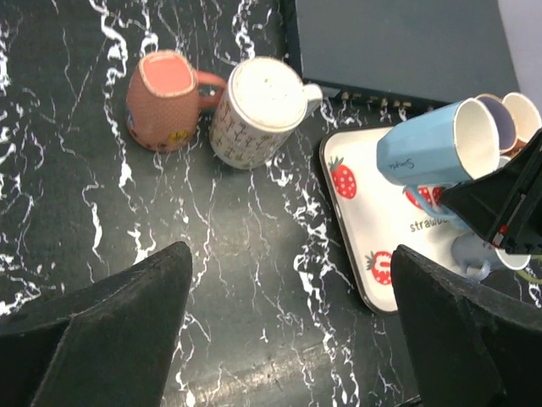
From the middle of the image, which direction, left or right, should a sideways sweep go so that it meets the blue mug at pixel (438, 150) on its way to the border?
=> right
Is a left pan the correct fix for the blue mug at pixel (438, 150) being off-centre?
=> no
